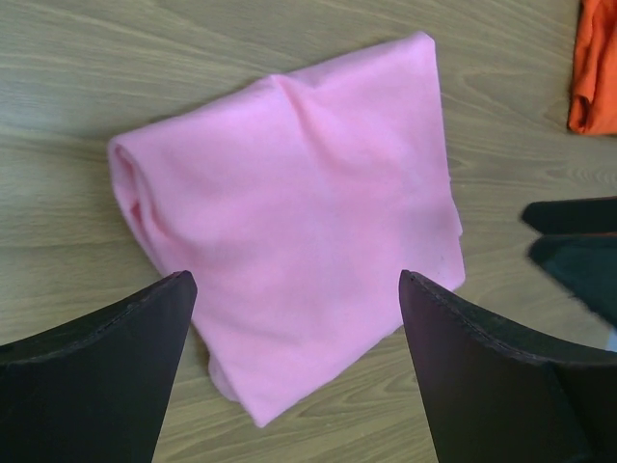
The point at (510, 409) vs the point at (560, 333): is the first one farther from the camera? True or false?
False

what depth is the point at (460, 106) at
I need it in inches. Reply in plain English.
Roughly 12.8 inches from the viewpoint.

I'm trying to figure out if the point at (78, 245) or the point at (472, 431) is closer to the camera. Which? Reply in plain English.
It looks like the point at (472, 431) is nearer.

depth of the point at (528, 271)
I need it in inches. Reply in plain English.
That's 17.1 inches.

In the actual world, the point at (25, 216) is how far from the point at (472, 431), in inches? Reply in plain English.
Straight line: 8.3 inches.

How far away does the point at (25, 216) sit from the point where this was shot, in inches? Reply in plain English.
7.2 inches.

